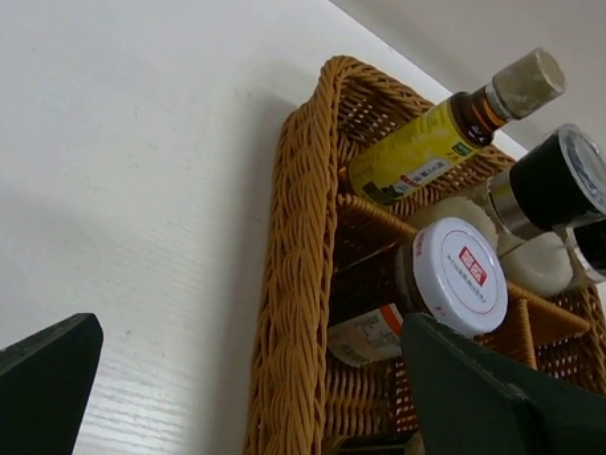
The point at <543, 59> has a depth from the camera of 28.5 cm.
Relative to the camera, the point at <264, 126> sits at a depth of 37.4 cm.
The straight-line distance between the point at <108, 280> and the point at <410, 154> is 19.6 cm.
In this image, the depth of the point at <554, 223> is roughly 32.7 cm.
distance from the point at <543, 59> to the point at <554, 223> is roughly 10.0 cm
Seen from the camera, the point at <155, 9> lies further off than the point at <108, 280> by about 10.3 cm.
Relative to the camera, the point at <133, 32> sits at a depth of 33.5 cm.
The point at <410, 154> appears at a camera distance of 33.1 cm.
